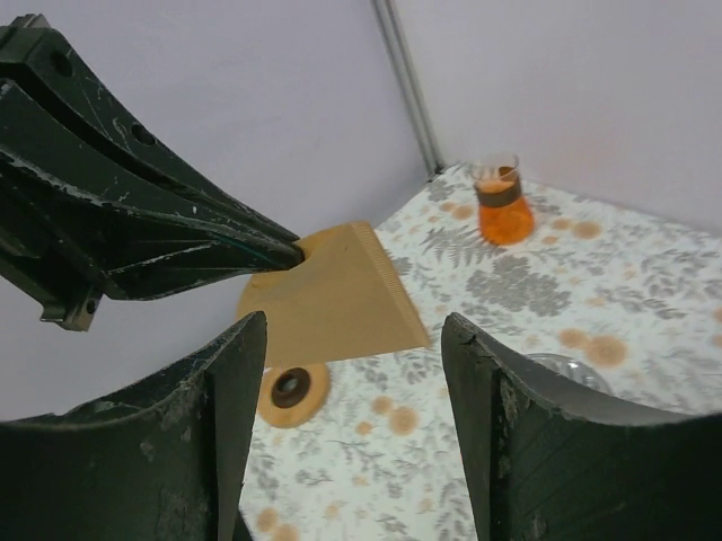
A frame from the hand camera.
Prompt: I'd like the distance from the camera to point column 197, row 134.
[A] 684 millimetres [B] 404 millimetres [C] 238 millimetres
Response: A

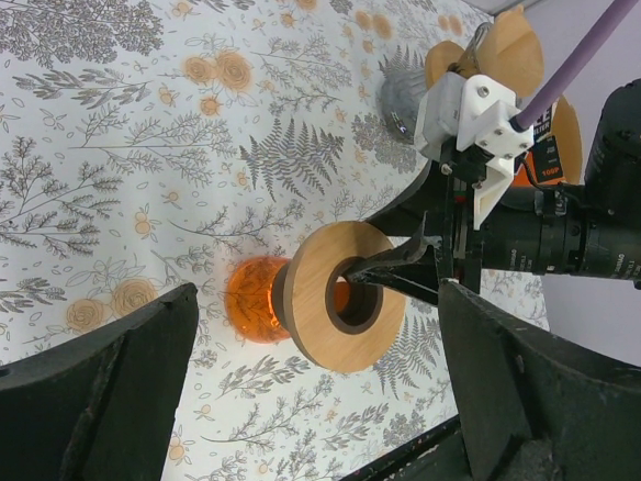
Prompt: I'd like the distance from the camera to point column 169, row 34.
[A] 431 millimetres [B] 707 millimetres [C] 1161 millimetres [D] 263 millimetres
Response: A

